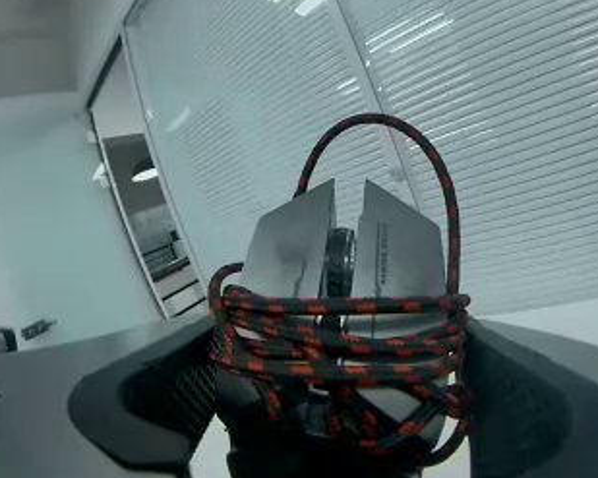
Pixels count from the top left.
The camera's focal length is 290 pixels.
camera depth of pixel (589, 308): 56 centimetres
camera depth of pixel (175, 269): 287 centimetres
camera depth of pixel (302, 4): 70 centimetres
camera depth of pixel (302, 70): 79 centimetres
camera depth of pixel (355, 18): 63 centimetres
